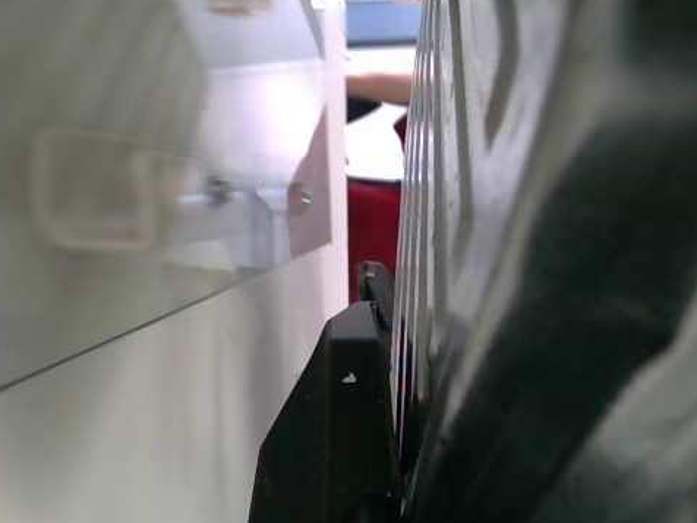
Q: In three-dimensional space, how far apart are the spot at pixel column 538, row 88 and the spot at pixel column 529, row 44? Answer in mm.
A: Around 7mm, point to point.
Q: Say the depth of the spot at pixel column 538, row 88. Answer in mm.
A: Roughly 57mm from the viewpoint.
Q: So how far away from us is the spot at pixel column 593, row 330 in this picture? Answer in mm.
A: About 54mm.
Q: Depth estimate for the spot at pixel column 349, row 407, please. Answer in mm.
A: The spot at pixel column 349, row 407 sits about 70mm away.
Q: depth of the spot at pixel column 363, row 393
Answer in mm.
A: Around 72mm.
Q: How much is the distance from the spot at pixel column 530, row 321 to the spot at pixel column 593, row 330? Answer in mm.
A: It's about 6mm.
